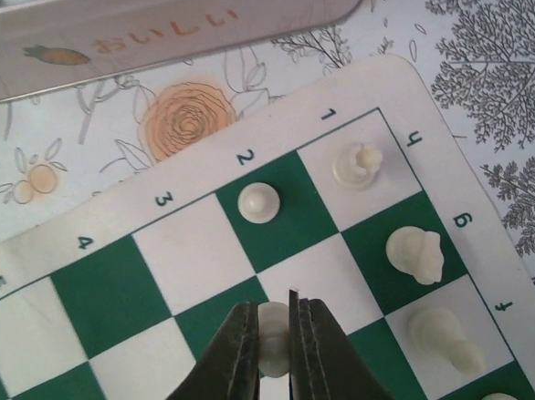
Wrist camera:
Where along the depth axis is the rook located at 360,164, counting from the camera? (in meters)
0.131 meters.

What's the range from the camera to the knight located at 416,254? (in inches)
5.2 inches.

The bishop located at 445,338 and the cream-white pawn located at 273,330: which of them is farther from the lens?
The bishop.

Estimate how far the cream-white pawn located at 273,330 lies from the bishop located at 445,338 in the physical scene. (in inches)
2.8 inches.

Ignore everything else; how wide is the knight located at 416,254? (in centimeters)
1.7 centimeters.

